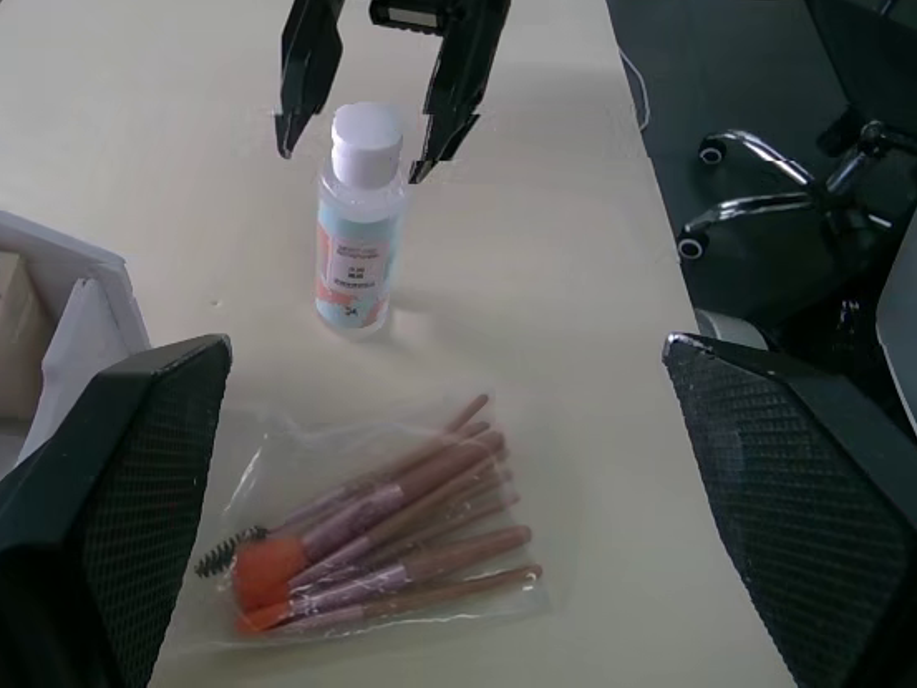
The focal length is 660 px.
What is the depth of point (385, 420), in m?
0.253
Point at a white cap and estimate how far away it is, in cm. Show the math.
Position in the image: (365, 133)
Edge pixels: (367, 103), (367, 188)
Span in the image = 188 − 103 = 85 px
Actual span ≈ 2.6 cm
Depth = focal length × actual span ÷ span in the image = 660 × 2.6 ÷ 85 = 20.2 cm
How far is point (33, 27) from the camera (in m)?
0.382
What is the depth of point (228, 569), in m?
0.217
